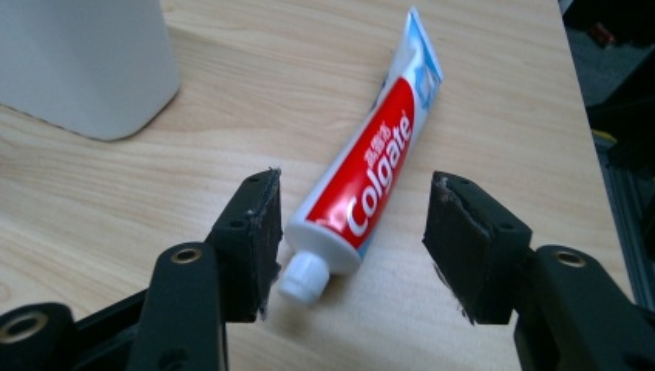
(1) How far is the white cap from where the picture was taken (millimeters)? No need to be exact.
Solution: Around 132 millimeters
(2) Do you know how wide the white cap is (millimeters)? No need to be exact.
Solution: Around 17 millimeters
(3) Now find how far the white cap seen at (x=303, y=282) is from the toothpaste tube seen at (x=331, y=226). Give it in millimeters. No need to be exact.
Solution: Around 24 millimeters
